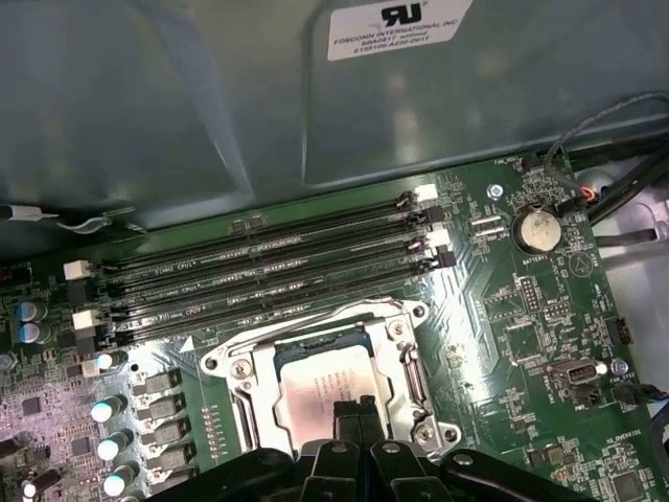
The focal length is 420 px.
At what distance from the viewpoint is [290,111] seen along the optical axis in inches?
4.44

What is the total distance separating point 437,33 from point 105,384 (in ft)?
0.585

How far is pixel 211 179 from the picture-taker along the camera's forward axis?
15.4cm

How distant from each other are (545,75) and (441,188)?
7.5 centimetres

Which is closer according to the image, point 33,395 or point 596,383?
point 33,395

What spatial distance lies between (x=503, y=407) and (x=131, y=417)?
163 millimetres

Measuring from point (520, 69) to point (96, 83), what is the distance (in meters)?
0.111

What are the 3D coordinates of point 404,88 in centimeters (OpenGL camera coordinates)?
(2.0, 4.6, -11.5)

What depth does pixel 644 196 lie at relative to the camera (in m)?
0.227

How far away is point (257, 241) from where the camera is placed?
7.31 inches

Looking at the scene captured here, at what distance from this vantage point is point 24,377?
0.171 m

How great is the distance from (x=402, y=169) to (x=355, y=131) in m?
0.061

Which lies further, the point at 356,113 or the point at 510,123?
the point at 510,123

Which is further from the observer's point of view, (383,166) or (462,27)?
(383,166)

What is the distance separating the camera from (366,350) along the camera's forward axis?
0.177 metres

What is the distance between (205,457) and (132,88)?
14.8cm

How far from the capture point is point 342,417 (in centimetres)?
14.2

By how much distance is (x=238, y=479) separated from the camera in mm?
93

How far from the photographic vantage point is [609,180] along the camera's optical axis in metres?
0.223

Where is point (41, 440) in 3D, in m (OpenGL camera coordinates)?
(-0.119, -0.076, -0.168)

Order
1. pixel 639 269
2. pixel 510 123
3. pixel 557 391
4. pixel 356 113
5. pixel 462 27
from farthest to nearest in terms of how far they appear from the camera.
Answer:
pixel 639 269
pixel 557 391
pixel 510 123
pixel 356 113
pixel 462 27

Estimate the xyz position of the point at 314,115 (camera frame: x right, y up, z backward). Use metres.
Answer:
(-0.005, 0.040, -0.118)

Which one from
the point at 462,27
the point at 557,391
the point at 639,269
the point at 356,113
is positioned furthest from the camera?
the point at 639,269
